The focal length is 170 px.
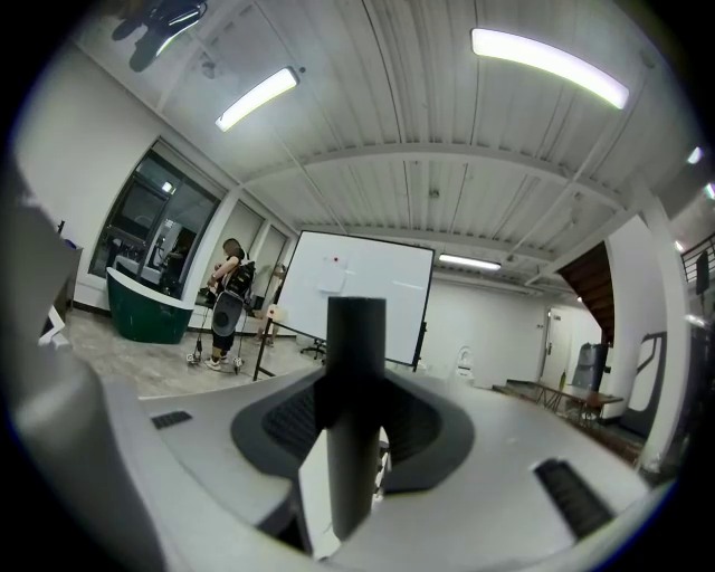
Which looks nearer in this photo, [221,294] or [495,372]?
[221,294]

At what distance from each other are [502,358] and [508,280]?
186.9 centimetres

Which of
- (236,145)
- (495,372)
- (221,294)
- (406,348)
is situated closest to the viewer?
(406,348)

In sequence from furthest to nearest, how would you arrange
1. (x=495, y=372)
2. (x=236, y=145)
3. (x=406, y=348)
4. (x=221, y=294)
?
(x=495, y=372)
(x=236, y=145)
(x=221, y=294)
(x=406, y=348)

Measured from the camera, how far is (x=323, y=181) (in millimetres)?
2414

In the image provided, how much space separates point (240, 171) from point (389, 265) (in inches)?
124.69

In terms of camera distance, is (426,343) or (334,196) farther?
(426,343)

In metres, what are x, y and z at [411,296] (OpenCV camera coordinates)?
(0.412, 0.097, 1.219)

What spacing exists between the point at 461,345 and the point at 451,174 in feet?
11.893

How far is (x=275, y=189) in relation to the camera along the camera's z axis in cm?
278.5

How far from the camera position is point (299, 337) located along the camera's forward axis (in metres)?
4.243

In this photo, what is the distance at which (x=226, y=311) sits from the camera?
1.549 metres

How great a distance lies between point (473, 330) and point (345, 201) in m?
4.018

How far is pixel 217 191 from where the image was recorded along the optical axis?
2.322 metres

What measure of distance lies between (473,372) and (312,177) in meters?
5.217

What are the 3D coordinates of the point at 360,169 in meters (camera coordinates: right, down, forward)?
(0.051, -1.557, 2.032)

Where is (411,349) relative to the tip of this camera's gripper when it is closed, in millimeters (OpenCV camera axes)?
(401, 416, 1020)

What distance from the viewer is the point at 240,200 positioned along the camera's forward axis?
109.14 inches

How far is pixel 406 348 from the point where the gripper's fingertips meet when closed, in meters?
1.165

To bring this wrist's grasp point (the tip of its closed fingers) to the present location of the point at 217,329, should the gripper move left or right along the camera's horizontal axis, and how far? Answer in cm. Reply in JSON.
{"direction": "left", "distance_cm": 146.9}

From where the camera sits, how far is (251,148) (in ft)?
6.032

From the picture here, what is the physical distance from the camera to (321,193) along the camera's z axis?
8.071ft

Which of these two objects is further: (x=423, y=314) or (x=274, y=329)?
(x=274, y=329)

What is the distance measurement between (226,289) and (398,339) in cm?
179.4

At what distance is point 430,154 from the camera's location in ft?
4.446

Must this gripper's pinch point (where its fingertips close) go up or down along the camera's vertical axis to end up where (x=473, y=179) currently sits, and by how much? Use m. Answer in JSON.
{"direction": "up", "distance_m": 1.319}

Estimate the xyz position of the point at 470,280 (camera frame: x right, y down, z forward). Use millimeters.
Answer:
(2748, -64, 3594)
